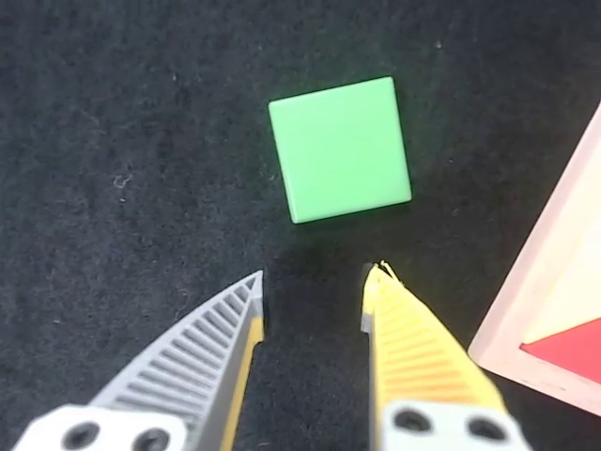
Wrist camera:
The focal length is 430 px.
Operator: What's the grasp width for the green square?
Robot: About 35 millimeters.
